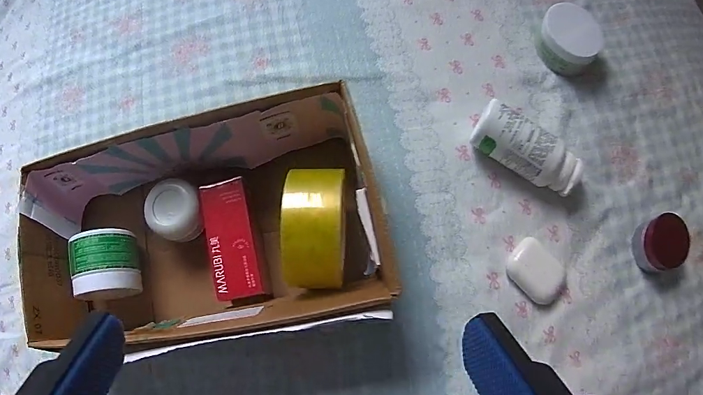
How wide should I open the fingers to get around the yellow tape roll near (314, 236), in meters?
roughly 0.045 meters
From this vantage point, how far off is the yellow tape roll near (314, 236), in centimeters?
roughly 29.6 centimeters
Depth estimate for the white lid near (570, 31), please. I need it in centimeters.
roughly 33.8 centimeters
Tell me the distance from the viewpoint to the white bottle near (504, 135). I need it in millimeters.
roughly 330 millimeters
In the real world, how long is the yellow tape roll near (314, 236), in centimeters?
roughly 8.7 centimeters
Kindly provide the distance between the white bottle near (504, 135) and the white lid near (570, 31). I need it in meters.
roughly 0.150 meters
